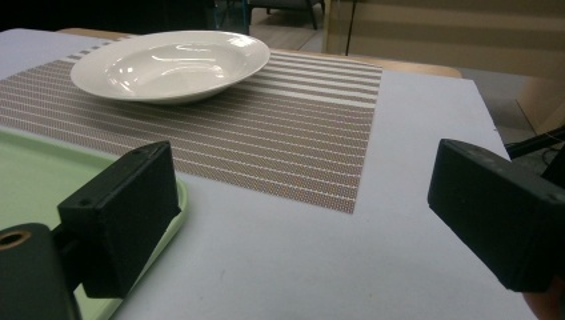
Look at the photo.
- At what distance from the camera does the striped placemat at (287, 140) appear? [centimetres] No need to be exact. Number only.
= 26
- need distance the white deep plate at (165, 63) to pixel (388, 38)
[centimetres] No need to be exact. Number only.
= 129
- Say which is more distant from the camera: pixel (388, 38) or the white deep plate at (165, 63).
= pixel (388, 38)
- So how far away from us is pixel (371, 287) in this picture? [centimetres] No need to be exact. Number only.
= 15
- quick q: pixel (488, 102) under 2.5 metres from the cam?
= yes
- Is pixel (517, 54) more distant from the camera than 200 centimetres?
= no
